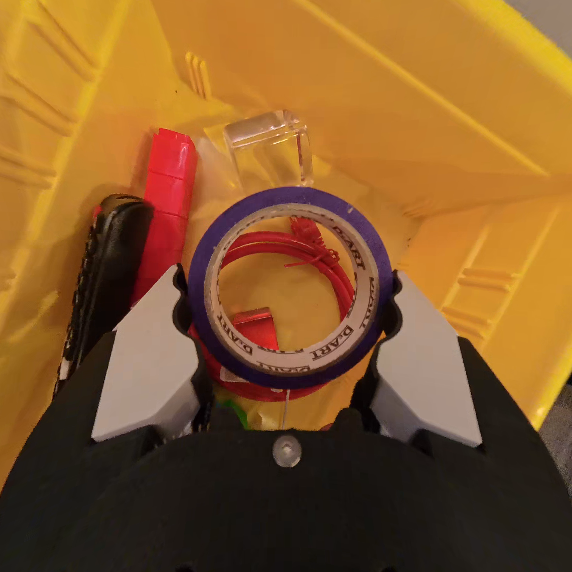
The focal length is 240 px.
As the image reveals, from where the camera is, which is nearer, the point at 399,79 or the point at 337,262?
the point at 399,79

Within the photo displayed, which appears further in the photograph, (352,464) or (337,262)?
(337,262)

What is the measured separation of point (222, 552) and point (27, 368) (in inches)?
6.24

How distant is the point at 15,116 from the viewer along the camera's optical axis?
0.258 feet

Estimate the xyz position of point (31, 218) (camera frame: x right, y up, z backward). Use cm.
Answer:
(-10.3, 2.7, -9.7)

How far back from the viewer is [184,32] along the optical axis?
111 mm

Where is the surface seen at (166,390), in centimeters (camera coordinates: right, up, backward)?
(-3.2, -2.8, -6.5)

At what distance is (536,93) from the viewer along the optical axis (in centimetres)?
7.6

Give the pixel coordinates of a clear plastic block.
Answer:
(272, 148)

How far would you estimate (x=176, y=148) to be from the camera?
129 millimetres

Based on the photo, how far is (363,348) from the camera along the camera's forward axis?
0.415 ft

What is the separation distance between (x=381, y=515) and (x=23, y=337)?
0.543 feet

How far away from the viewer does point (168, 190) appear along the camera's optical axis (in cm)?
13.2

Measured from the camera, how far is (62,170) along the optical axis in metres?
0.100

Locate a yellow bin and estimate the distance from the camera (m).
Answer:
[402,108], 0.100 m

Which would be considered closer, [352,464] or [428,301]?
[352,464]

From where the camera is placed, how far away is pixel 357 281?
133 millimetres

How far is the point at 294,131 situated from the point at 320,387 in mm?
155

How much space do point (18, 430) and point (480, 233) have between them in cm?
28.7
